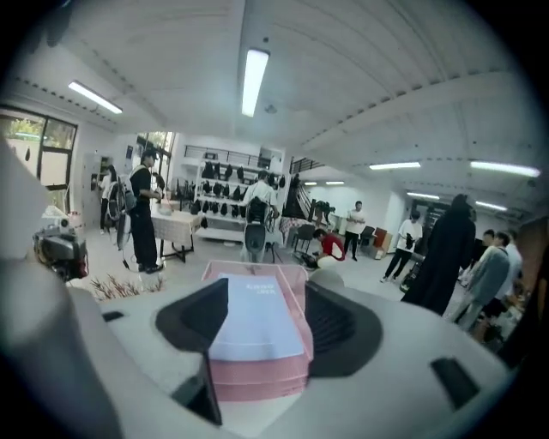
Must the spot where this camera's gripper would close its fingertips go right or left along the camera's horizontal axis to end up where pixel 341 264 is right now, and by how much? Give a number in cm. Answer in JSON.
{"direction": "right", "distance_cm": 184.2}

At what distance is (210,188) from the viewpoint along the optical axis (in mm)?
2735

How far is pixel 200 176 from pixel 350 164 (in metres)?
4.39

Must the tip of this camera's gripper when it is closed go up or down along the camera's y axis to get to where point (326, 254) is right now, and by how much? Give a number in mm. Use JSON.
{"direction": "down", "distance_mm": 639}

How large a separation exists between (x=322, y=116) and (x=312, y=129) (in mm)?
538

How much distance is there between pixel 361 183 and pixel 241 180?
14.739 feet

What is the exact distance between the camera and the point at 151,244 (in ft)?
4.63

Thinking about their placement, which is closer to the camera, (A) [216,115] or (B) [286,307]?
(B) [286,307]

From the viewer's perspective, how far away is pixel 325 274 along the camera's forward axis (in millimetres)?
1056

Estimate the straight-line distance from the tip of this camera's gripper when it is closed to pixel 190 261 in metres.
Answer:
2.47

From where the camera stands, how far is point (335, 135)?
2.08m

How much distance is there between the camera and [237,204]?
2.84 m

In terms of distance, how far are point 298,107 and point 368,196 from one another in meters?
4.07

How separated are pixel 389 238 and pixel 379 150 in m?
2.98

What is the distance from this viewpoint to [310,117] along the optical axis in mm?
1986

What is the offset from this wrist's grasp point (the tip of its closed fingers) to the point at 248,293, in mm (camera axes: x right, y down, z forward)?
(-55, 167, 241)

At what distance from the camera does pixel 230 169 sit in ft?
8.70

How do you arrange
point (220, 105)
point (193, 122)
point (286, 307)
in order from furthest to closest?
point (193, 122) > point (220, 105) > point (286, 307)

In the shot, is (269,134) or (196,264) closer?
(196,264)

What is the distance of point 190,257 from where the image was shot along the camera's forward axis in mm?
2146

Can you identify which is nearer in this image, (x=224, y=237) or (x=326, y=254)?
(x=326, y=254)

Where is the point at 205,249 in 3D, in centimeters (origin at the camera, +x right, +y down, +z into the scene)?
(-136.8, 65.0, 258.1)

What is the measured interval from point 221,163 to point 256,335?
9.784 ft

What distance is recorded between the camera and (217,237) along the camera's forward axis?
2.93 metres

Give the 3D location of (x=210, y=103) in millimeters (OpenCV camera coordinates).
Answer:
(-1099, -2162, 1823)

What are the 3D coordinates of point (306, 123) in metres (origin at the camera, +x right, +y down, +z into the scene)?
(0.744, -1.900, 2.207)

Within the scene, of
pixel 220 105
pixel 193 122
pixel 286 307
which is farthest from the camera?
pixel 193 122
